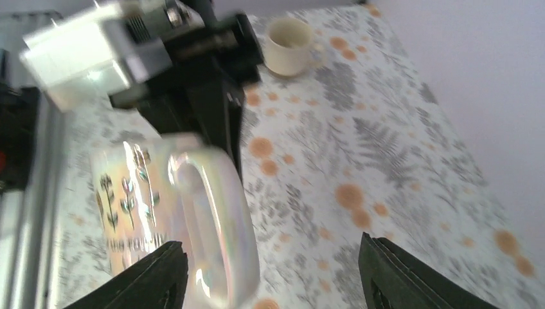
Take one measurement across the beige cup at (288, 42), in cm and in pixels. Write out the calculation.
Physical size ≈ 11.0 cm
Opposite edges: (279, 18), (301, 73)
Size in pixels = √((301 − 279)² + (73 − 18)²) = 59 px
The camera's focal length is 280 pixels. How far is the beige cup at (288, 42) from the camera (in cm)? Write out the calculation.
Distance from the camera = focal length × physical size ÷ size in pixels = 280 × 11.0 ÷ 59 = 52.2 cm
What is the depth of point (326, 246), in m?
0.423
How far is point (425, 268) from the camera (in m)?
0.068
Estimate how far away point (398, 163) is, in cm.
49.9
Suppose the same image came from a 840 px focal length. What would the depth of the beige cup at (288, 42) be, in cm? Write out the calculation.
Distance from the camera = focal length × physical size ÷ size in pixels = 840 × 11.0 ÷ 59 = 156.6 cm
